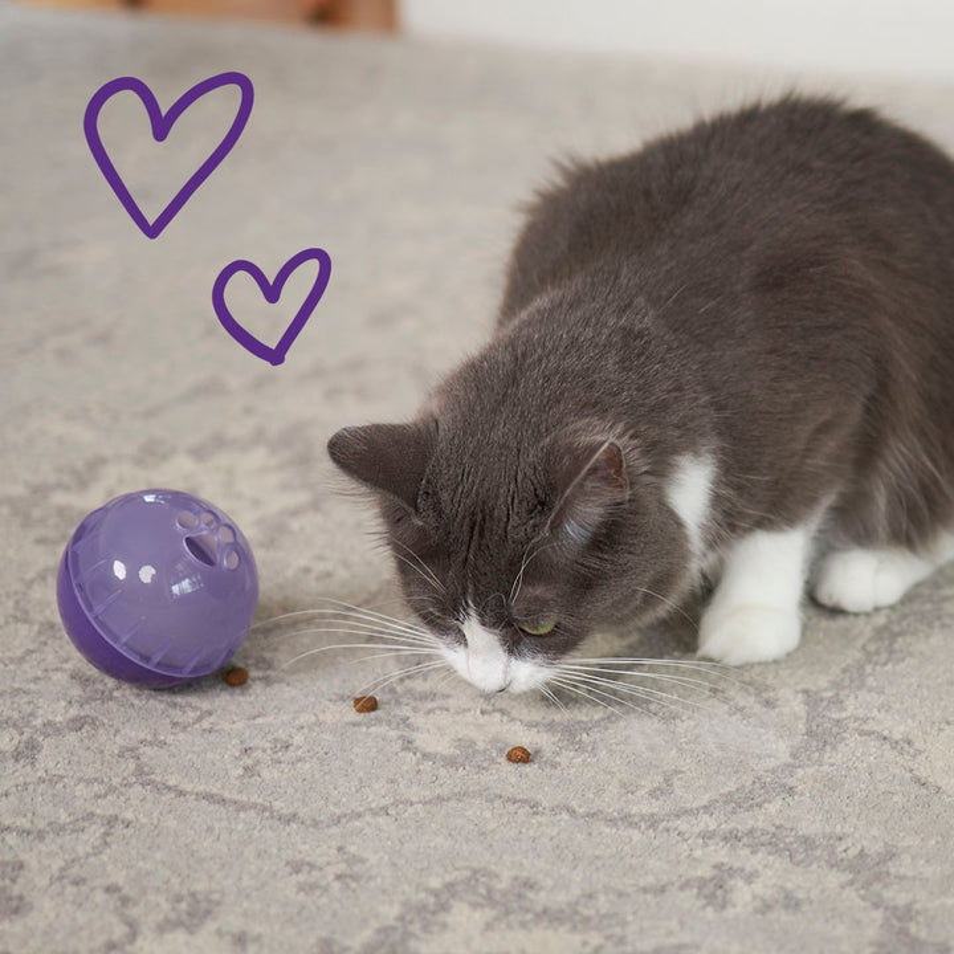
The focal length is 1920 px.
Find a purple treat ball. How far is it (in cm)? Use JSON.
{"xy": [158, 588], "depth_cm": 71.1}
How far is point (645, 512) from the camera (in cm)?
68.8
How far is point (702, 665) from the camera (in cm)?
76.3
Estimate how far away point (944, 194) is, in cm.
81.1
